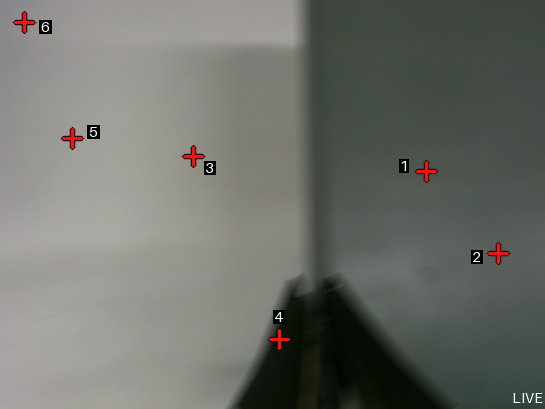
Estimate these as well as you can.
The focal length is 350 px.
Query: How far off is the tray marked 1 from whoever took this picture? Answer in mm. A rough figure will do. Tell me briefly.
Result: Around 119 mm.
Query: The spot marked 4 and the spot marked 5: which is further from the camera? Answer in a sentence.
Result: The spot marked 5 is deeper.
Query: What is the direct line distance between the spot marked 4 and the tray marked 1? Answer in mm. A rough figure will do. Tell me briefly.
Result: Looks like 79 mm.
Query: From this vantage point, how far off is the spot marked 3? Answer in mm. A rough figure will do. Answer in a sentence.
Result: That's 257 mm.
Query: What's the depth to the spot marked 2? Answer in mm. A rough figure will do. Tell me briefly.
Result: Looks like 115 mm.
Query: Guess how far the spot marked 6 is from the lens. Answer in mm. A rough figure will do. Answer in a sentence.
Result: It's roughly 289 mm from the lens.
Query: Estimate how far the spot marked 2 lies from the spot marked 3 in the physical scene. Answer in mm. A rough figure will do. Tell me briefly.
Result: Best guess: 206 mm.
